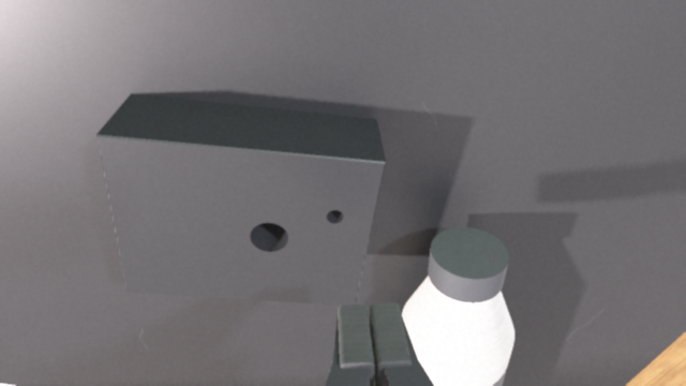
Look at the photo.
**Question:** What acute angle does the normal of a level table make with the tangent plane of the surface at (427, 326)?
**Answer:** 30 degrees.

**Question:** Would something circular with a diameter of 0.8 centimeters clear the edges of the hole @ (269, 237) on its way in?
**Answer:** Yep.

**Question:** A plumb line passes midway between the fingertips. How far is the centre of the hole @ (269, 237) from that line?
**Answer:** 3.2 centimeters.

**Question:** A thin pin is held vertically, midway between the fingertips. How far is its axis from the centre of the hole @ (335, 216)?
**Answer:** 1.3 centimeters.

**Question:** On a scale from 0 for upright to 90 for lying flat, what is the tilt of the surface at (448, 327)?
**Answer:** 53 degrees.

